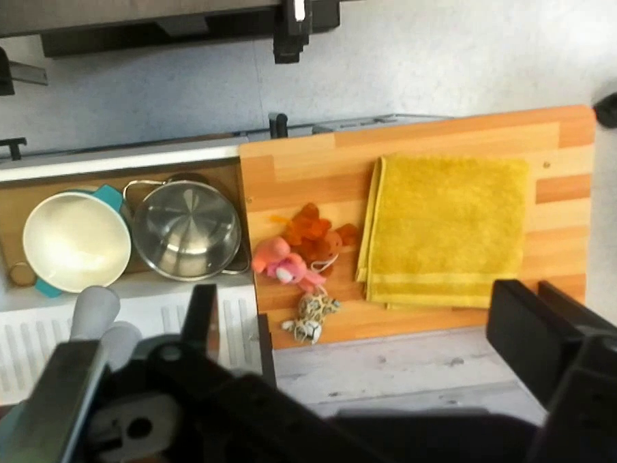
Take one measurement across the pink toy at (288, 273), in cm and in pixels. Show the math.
True span ≈ 7.7 cm
Endpoints: (258, 245), (308, 292)
Apparent span = √((308 - 258)² + (292 - 245)²) = 69 px
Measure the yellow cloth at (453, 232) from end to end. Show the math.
True span ≈ 18.8 cm
Endpoints: (363, 230), (523, 235)
Apparent span = √((523 - 363)² + (235 - 230)²) = 160 px
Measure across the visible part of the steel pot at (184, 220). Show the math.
True span ≈ 12.8 cm
Endpoints: (178, 179), (190, 280)
Apparent span = √((190 - 178)² + (280 - 179)²) = 102 px
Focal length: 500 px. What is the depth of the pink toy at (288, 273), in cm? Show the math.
Depth = focal length · true span / apparent span = 500 · 7.7 / 69 = 55.8 cm
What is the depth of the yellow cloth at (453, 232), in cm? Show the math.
Depth = focal length · true span / apparent span = 500 · 18.8 / 160 = 58.8 cm
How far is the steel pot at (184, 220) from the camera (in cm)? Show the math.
Depth = focal length · true span / apparent span = 500 · 12.8 / 102 = 62.7 cm
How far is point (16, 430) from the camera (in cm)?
8.8
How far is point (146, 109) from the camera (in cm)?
109.1
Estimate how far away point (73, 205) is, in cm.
63.3
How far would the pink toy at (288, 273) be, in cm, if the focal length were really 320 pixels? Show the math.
Depth = focal length · true span / apparent span = 320 · 7.7 / 69 = 35.7 cm
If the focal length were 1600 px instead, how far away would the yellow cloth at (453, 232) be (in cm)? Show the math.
Depth = focal length · true span / apparent span = 1600 · 18.8 / 160 = 188.0 cm
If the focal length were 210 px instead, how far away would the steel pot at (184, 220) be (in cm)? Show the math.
Depth = focal length · true span / apparent span = 210 · 12.8 / 102 = 26.4 cm
